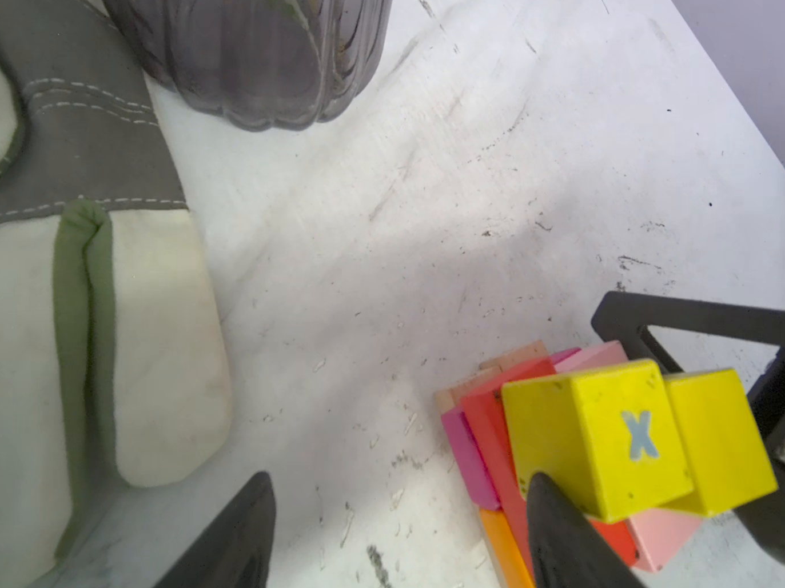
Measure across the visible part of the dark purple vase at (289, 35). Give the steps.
Physical size ~ 9.4 cm
Endpoints: (124, 35), (385, 35)
Apparent size = 385 - 124 = 261 px
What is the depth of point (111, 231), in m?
0.117
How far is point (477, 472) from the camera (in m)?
0.123
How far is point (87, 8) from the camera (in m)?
0.131
